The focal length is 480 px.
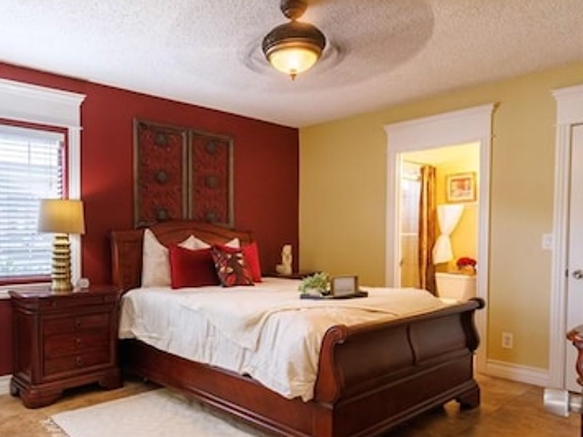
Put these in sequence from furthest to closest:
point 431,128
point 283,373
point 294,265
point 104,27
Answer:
point 294,265 > point 431,128 > point 104,27 > point 283,373

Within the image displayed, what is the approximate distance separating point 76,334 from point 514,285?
3507 millimetres

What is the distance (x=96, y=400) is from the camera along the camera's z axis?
3.15 meters

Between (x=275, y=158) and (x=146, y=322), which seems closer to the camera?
(x=146, y=322)

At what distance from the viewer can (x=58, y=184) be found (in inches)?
144

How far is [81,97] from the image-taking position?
375 cm

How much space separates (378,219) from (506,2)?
7.92 feet

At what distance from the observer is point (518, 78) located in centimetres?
426

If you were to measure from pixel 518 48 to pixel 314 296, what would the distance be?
7.20ft

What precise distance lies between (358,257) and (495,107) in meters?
1.82

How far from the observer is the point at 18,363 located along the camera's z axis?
3165mm

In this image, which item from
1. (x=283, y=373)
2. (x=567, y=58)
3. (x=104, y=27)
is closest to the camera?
(x=283, y=373)

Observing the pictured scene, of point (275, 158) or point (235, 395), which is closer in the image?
point (235, 395)

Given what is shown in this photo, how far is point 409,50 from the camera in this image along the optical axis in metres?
3.49

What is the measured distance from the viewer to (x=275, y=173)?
5.49 metres

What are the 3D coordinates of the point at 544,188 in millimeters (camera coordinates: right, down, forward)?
(1919, -213, 4119)

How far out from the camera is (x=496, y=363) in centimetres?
425

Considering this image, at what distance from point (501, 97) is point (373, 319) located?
2654mm

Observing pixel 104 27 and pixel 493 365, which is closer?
pixel 104 27

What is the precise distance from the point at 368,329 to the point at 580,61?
9.23ft

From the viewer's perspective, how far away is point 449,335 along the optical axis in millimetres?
3218

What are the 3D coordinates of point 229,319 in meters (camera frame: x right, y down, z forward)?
(-0.37, 0.58, 2.67)

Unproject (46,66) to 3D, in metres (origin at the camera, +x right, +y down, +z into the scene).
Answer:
(-1.86, -1.15, 3.46)
